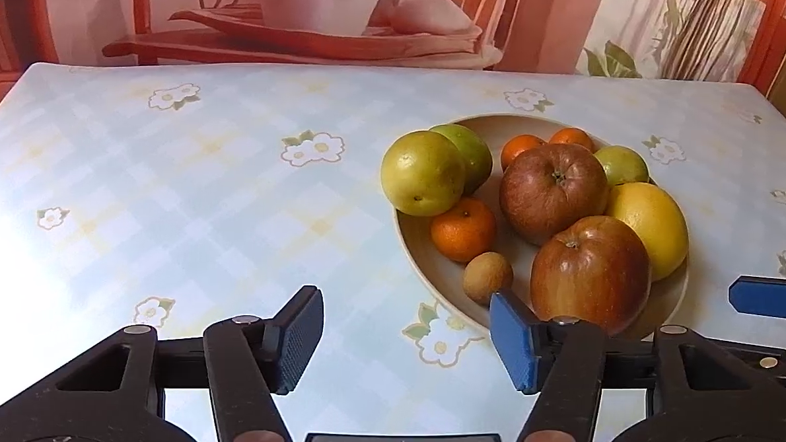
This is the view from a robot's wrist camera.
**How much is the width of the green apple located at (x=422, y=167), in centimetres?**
4.5

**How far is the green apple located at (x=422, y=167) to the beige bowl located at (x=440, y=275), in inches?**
2.4

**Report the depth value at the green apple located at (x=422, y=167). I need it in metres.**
0.255

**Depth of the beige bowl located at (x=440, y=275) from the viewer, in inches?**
10.6

